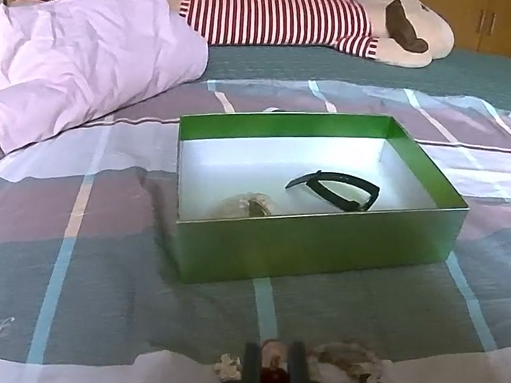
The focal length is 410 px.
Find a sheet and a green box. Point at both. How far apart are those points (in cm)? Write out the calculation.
Sheet: pixel (8, 294), depth ≈ 32.5 cm
Green box: pixel (318, 245), depth ≈ 35.3 cm
Difference across the image ≈ 29.4 cm
Depth difference = 35.3 - 32.5 = 2.8 cm
Total distance = √(difference across the image² + depth difference²) = √(29.4² + 2.8²) = 29.5 cm
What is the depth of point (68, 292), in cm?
33.8
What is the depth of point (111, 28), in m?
0.580
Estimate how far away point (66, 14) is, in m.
0.559
